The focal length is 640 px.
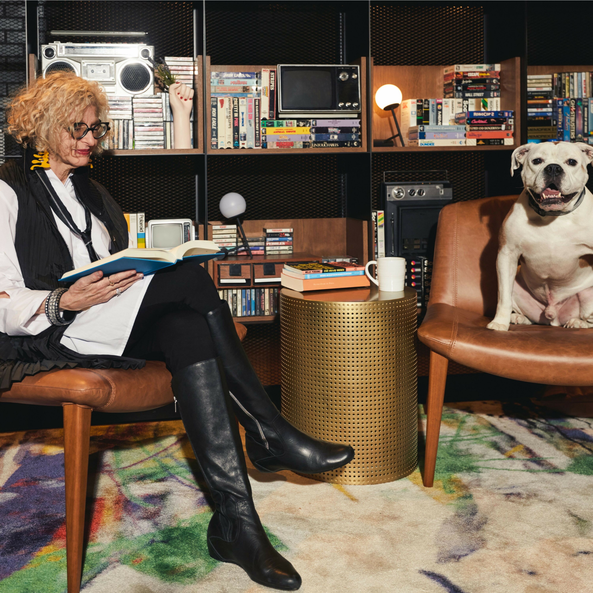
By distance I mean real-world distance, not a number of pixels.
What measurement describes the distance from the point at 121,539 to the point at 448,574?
828 mm

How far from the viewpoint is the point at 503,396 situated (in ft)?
9.41

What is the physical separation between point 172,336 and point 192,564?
0.55m

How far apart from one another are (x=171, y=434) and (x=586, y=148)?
1.77 metres

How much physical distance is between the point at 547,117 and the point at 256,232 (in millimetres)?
1445

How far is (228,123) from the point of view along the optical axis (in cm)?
271

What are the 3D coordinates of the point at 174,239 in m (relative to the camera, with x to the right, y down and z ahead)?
(-0.53, -0.25, 2.77)

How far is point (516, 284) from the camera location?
2232 mm

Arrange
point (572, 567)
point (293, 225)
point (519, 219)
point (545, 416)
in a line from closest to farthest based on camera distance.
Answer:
1. point (572, 567)
2. point (519, 219)
3. point (545, 416)
4. point (293, 225)

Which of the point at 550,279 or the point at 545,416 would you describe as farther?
the point at 545,416

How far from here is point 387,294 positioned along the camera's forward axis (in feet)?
7.00

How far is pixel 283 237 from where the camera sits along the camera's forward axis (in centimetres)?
292

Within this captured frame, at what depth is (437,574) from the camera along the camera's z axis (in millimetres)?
1484

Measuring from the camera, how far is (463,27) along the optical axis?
3.12 meters

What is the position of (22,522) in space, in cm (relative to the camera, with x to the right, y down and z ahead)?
(-75, 62, 176)

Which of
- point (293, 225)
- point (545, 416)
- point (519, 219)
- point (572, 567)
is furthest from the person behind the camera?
point (293, 225)

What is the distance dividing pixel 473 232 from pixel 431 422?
751 mm

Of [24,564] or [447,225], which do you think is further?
[447,225]

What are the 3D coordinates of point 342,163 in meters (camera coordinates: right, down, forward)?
(0.22, -0.64, 3.11)

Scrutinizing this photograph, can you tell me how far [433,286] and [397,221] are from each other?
1.81ft

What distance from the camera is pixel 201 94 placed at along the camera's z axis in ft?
8.64

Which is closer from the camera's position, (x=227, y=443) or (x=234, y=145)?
(x=227, y=443)

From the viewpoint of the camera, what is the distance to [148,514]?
181 cm
